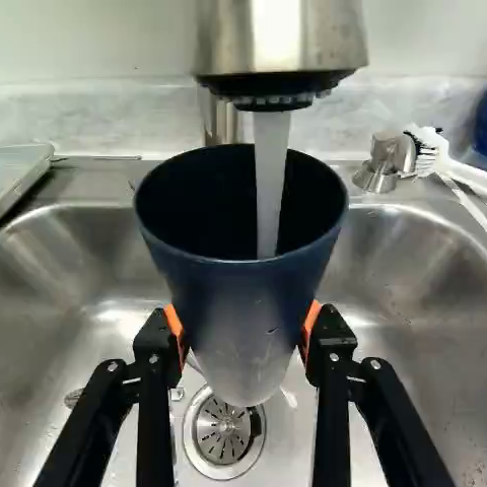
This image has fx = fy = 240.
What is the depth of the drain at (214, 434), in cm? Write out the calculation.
Real span ≈ 10.8 cm
Opposite edges: (184, 423), (260, 451)
Span in the image = √((260 - 184)² + (451 - 423)²) = 81 px
Depth = focal length · real span / span in the image = 240 · 10.8 / 81 = 32.0 cm
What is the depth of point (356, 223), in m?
0.31
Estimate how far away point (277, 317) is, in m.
0.08
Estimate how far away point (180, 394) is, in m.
0.36
